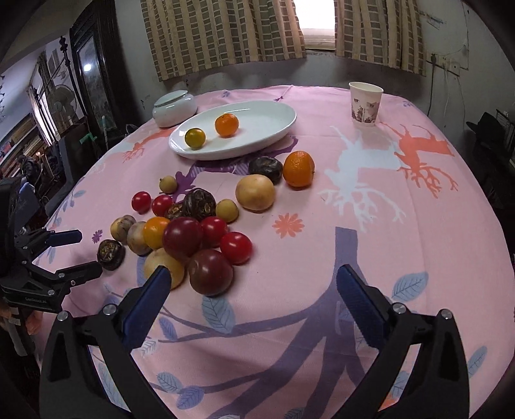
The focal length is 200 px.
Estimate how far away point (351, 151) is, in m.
0.28
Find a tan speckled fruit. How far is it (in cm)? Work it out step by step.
Position in the image: (228, 211)
Endpoints: (217, 203), (237, 217)
Size in the image = √((237 − 217)² + (217 − 203)²) = 24 px
Actual size ≈ 2.7 cm
Depth = focal length × actual size / size in the image = 200 × 2.7 / 24 = 22.5 cm
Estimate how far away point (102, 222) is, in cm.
26.3
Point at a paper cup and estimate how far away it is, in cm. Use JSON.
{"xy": [365, 96], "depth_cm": 28.2}
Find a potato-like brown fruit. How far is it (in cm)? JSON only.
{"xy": [136, 243], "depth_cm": 19.4}
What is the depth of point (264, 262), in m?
0.18
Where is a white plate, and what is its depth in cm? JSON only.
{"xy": [265, 121], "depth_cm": 38.6}
